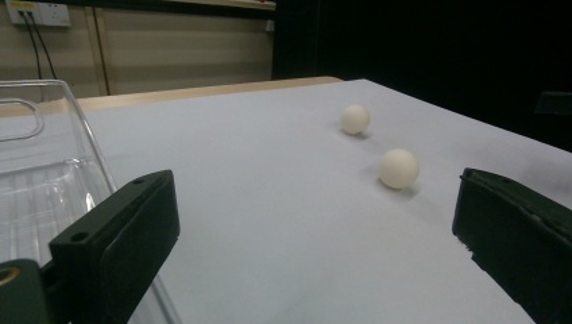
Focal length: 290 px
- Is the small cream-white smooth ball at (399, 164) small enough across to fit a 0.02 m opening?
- no
